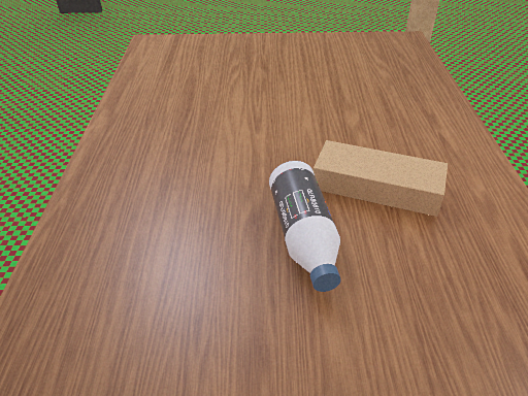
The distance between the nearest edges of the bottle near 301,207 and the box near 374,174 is 0.9 cm.
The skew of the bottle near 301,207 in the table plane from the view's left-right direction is 80 degrees.
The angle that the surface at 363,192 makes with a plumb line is 0 degrees.
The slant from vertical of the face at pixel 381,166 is 90 degrees.
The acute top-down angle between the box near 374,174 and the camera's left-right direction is 20 degrees.
